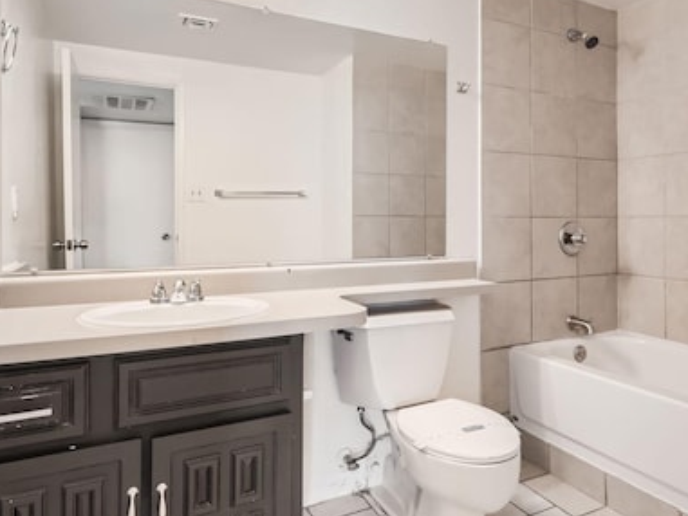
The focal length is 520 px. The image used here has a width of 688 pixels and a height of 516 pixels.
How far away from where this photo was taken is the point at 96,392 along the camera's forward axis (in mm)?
1437

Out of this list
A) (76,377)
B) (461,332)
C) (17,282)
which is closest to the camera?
(76,377)

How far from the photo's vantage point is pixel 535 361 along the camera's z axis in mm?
2361

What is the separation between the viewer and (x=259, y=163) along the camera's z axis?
6.83ft

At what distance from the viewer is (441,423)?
6.13ft

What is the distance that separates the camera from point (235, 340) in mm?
1506

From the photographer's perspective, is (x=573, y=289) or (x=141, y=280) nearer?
(x=141, y=280)

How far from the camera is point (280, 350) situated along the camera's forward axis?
1.60 m

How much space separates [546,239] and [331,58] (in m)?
1.35

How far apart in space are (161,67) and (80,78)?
252 mm

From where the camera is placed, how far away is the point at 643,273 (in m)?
2.59

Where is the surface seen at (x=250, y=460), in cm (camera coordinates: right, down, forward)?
(-25, 56, 158)

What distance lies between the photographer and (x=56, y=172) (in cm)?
189

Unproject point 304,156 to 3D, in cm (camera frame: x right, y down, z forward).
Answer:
(-15, -42, 214)

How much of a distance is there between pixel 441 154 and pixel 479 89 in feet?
1.22

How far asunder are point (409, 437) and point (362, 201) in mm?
967

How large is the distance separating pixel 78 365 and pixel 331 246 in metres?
1.02

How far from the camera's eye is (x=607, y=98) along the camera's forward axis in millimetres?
2633

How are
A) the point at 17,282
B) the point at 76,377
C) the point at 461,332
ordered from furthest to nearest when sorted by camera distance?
the point at 461,332 > the point at 17,282 > the point at 76,377

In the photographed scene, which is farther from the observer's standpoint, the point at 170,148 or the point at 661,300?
the point at 661,300

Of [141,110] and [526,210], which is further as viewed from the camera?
[526,210]

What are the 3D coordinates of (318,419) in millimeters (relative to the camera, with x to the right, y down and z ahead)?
(-83, 645, 2217)

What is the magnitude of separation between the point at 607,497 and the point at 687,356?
2.67 feet
